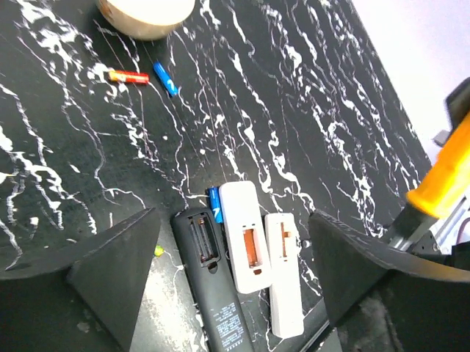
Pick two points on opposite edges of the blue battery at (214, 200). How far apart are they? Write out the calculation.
Actual span ≈ 4.4 cm
Edge pixels: (212, 187), (218, 223)
Span in pixels = √((218 - 212)² + (223 - 187)²) = 36 px
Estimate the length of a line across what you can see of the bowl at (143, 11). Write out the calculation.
Actual span ≈ 8.3 cm
Edge pixels: (106, 20), (184, 20)
Span in pixels = 184 - 106 = 78 px
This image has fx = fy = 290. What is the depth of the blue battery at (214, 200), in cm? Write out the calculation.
Depth = focal length × actual span / span in pixels = 290 × 4.4 / 36 = 35.4 cm
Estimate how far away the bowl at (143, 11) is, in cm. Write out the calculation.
Depth = focal length × actual span / span in pixels = 290 × 8.3 / 78 = 30.9 cm
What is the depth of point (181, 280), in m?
0.312
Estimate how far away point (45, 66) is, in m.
0.292
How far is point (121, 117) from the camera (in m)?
0.319
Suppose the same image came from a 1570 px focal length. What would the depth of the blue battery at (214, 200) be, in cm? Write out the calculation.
Depth = focal length × actual span / span in pixels = 1570 × 4.4 / 36 = 191.9 cm
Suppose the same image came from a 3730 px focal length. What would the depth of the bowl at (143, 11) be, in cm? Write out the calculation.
Depth = focal length × actual span / span in pixels = 3730 × 8.3 / 78 = 396.9 cm
